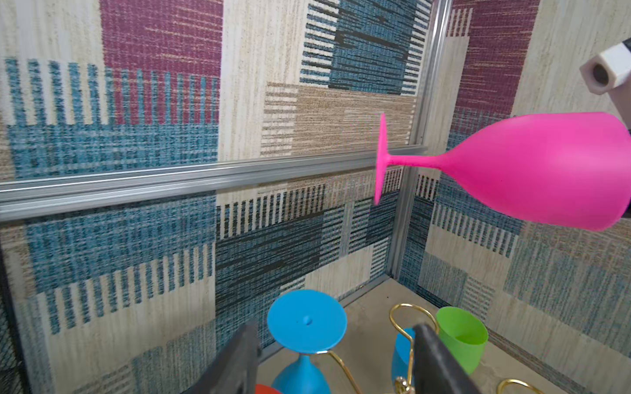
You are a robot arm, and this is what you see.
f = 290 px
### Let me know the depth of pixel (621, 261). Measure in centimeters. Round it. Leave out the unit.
54

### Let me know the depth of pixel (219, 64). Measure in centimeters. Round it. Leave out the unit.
41

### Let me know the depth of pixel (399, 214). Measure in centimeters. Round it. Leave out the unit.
89

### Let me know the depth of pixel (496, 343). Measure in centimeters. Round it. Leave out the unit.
76

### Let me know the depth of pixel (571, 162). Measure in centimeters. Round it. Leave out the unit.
18

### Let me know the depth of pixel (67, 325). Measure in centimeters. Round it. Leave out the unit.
42

